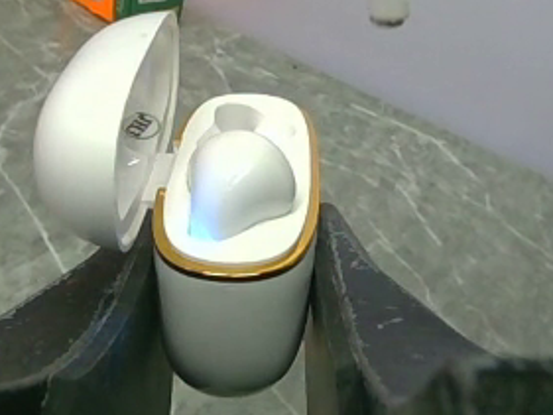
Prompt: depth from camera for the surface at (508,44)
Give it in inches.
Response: 29.2in.

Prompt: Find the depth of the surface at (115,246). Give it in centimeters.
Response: 10.3cm.

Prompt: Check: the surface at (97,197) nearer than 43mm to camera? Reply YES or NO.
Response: NO.

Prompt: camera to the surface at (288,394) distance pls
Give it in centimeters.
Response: 43.8cm.

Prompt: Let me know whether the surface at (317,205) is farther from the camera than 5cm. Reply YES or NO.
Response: YES.

